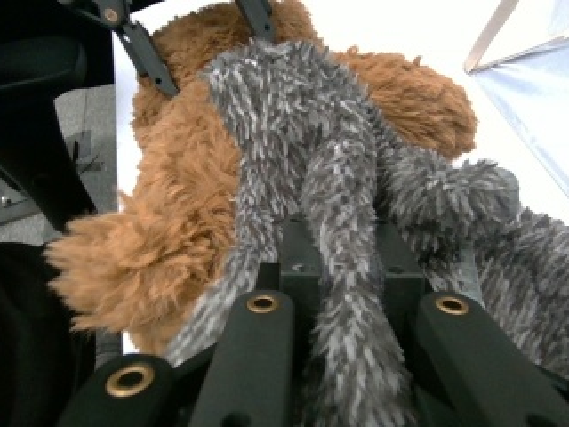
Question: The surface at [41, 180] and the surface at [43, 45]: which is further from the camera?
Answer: surface at [41, 180]

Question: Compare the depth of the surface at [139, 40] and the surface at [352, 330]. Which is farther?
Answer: surface at [139, 40]

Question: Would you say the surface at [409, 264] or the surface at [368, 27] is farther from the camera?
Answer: surface at [368, 27]

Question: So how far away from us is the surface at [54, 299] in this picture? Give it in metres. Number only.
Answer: 0.350

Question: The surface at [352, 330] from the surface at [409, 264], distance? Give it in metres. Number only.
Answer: 0.020

